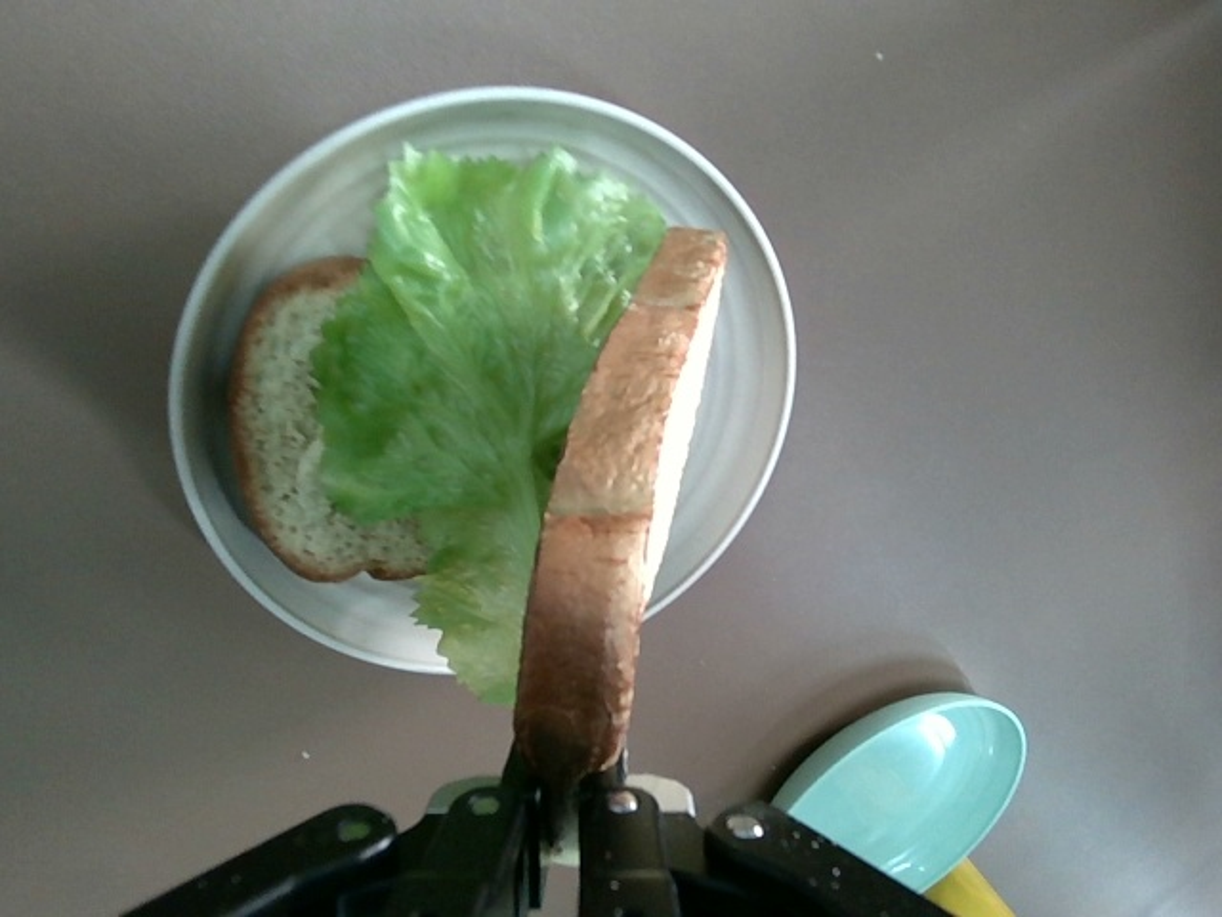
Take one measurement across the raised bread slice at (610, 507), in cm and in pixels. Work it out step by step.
True size ≈ 10.1 cm
Edges: (552, 776), (672, 227)
Size in pixels = √((672 - 552)² + (776 - 227)²) = 562 px
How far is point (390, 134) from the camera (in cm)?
19.0
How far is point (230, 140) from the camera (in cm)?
19.6
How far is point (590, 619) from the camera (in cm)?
10.7
